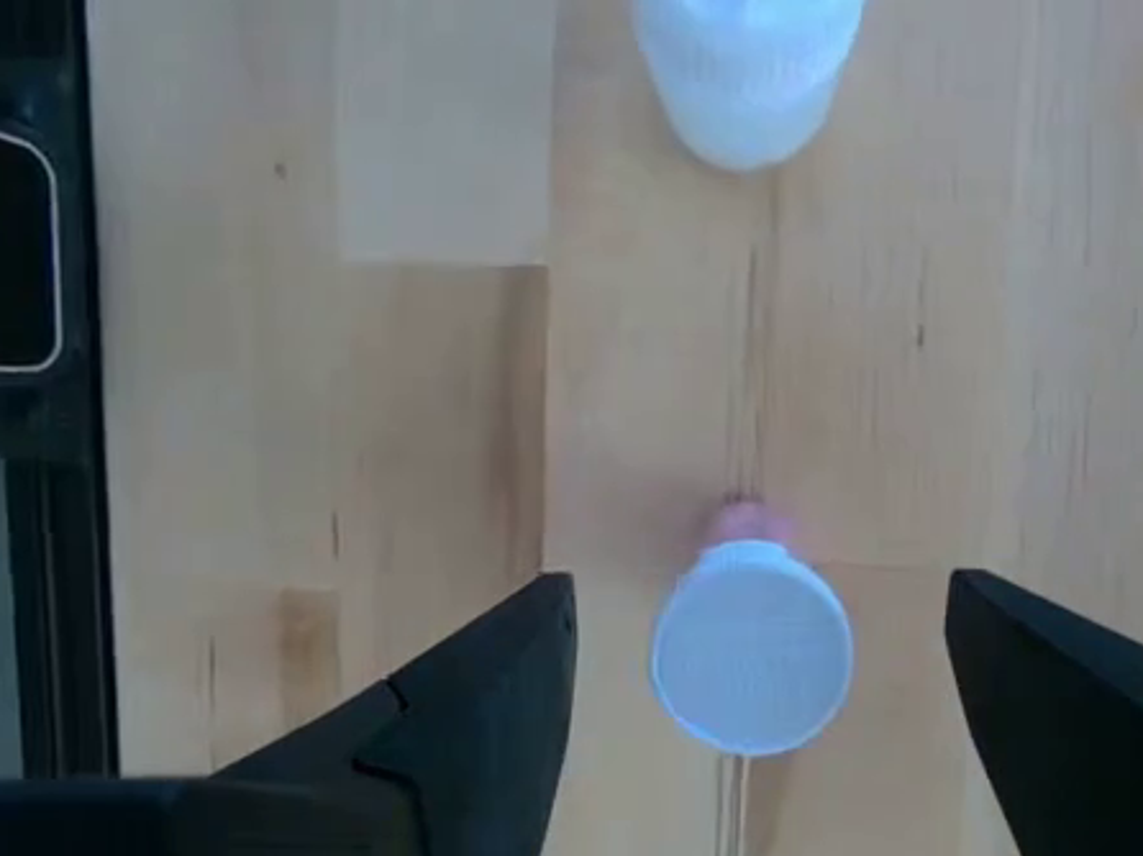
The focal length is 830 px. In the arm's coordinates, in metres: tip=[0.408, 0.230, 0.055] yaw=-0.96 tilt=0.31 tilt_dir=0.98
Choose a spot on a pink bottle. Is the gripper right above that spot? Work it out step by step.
Pink bottle: at (749, 657)
Going straight down, the gripper lands at: (777, 606)
Offset right in the image ≈ -0.003 m
Offset up in the image ≈ -0.005 m
Image right, in the arm's axes = (cos(yaw), sin(yaw)) = (cos(-0.96), sin(-0.96)) = (0.574, -0.819)
Image up, in the arm's axes = (-sin(yaw), cos(yaw)) = (0.819, 0.574)
Move = offset right × image right + offset up × image up = -0.003 × (0.574, -0.819) + (-0.005) × (0.819, 0.574) = (-0.006, 0.000) m
Goal = tip + move = (0.408, 0.230) + (-0.006, 0.000) = (0.402, 0.230) m
Distance to move = √((-0.006)² + 0.000²) = 0.006 m
Lined up (within 0.02 m)? 0.006 < 0.02, so yes
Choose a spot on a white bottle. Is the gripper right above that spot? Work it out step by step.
White bottle: at (744, 65)
Going straight down, the gripper lands at: (777, 606)
Offset right in the image ≈ -0.005 m
Offset up in the image ≈ 0.069 m
Image right, in the arm's axes = (cos(yaw), sin(yaw)) = (cos(-0.96), sin(-0.96)) = (0.574, -0.819)
Image up, in the arm's axes = (-sin(yaw), cos(yaw)) = (0.819, 0.574)
Move = offset right × image right + offset up × image up = -0.005 × (0.574, -0.819) + 0.069 × (0.819, 0.574) = (0.054, 0.044) m
Goal = tip + move = (0.408, 0.230) + (0.054, 0.044) = (0.462, 0.274) m
Distance to move = √(0.054² + 0.044²) = 0.070 m
Lined up (within 0.02 m)? 0.070 ≥ 0.02, so no
